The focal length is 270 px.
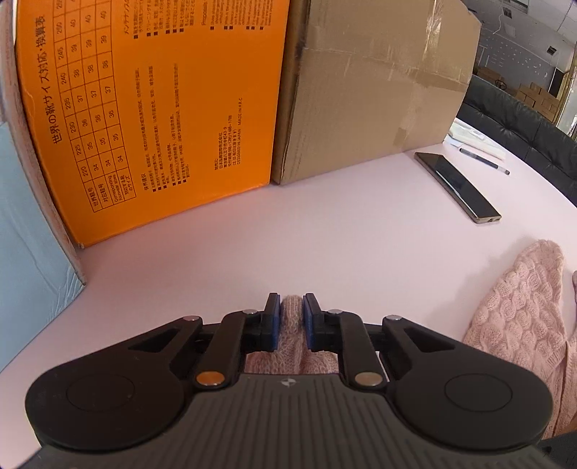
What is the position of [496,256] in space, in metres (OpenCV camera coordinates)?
(0.245, 0.025, 0.249)

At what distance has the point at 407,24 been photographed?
193mm

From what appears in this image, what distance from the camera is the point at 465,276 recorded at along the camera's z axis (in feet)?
0.727

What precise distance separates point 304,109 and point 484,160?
49.6cm

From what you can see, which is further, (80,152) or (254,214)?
(254,214)

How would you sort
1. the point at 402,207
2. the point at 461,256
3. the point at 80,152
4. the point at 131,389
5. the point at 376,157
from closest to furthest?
the point at 131,389 < the point at 80,152 < the point at 461,256 < the point at 402,207 < the point at 376,157

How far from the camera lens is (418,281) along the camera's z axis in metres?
0.212

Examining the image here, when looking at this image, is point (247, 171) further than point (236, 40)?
Yes

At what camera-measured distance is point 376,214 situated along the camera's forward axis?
0.269 metres

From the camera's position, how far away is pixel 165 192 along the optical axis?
0.656 ft

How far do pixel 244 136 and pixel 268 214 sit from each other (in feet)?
0.244

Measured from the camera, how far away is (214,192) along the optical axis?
23.3cm

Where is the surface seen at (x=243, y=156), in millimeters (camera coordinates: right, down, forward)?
(-39, -68, 224)

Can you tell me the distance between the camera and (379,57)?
208 mm

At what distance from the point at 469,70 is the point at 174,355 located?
21.07 inches

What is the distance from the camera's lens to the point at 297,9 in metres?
0.142

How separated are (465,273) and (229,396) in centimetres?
25.6
